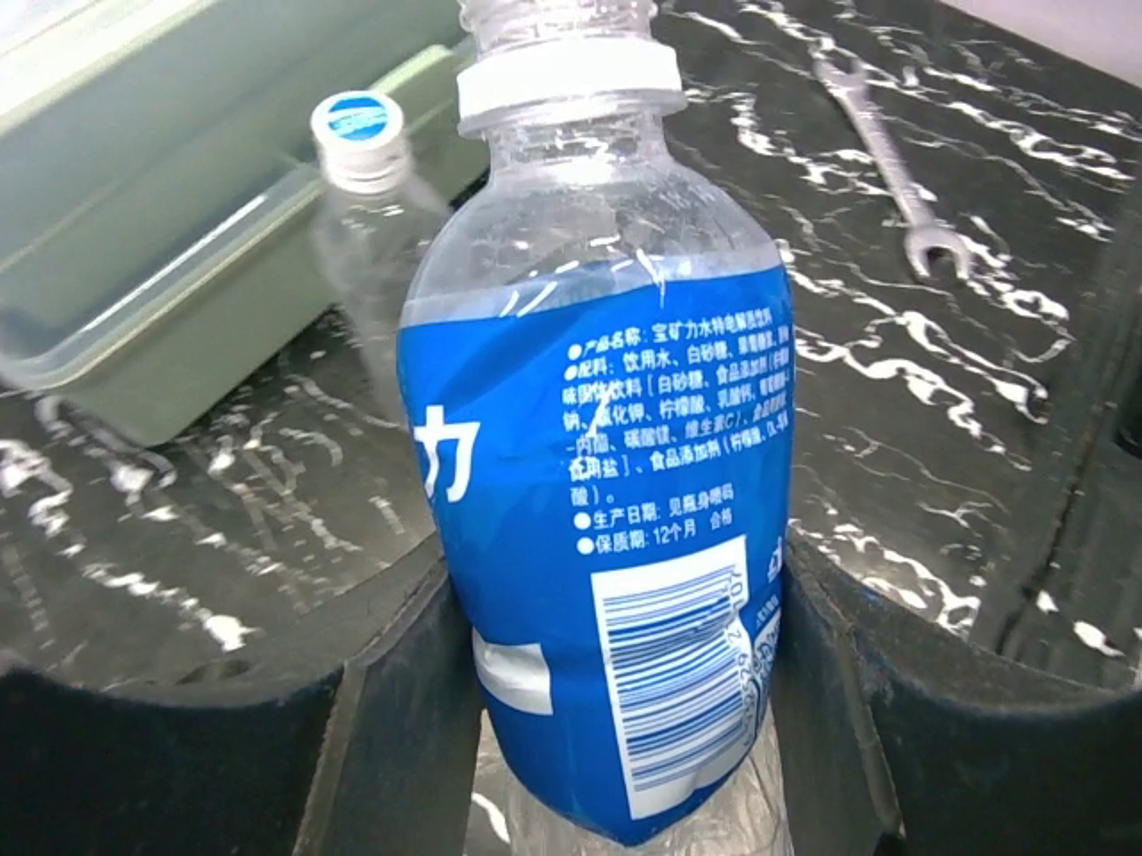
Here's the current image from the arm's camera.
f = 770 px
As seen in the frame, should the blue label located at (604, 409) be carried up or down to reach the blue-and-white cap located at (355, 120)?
up
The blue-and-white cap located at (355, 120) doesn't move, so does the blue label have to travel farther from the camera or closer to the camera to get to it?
farther
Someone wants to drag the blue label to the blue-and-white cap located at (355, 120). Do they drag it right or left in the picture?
left
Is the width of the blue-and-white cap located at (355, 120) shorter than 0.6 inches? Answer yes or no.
no
